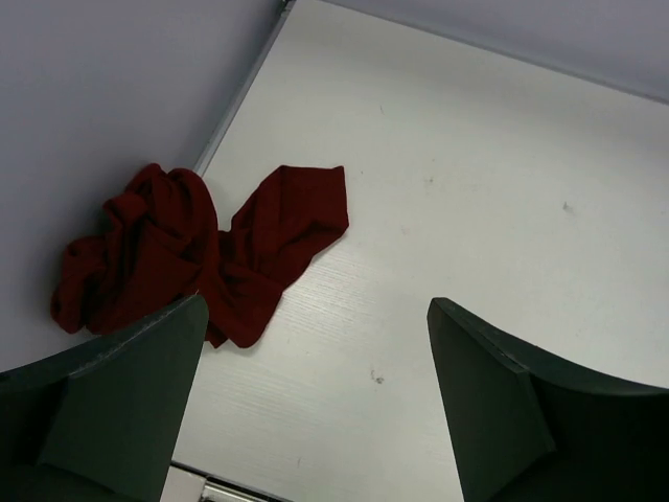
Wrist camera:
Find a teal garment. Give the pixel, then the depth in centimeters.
No teal garment in view, so I can't say.
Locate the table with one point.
(470, 157)
